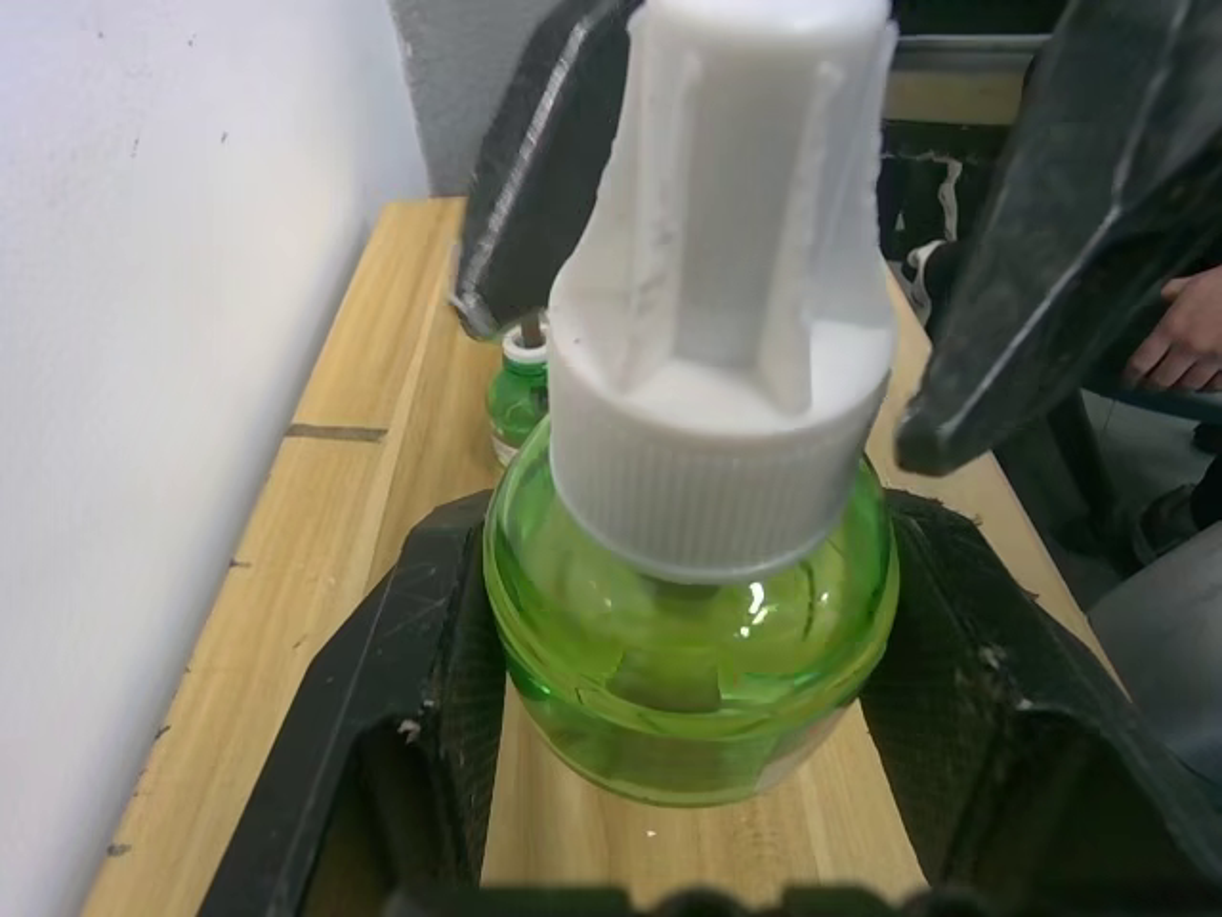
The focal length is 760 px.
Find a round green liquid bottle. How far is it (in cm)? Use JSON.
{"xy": [680, 696], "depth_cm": 6.4}
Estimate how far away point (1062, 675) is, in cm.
6.0
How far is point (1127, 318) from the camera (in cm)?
6.4
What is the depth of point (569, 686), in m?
0.067
